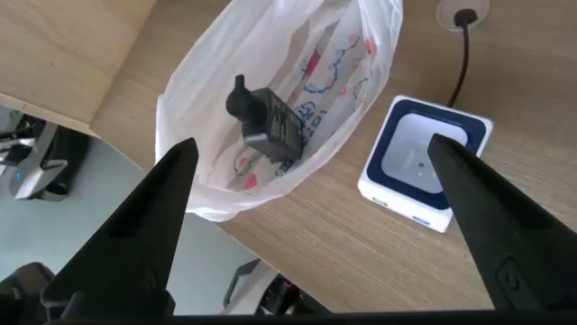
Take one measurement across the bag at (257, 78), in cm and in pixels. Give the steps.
Real span ≈ 20.5 cm
Endpoints: (202, 36), (343, 143)
Span in the image = √((343 − 202)² + (143 − 36)²) = 177 px
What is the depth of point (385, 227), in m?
0.334
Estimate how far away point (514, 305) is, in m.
0.073
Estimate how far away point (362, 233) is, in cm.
34.2
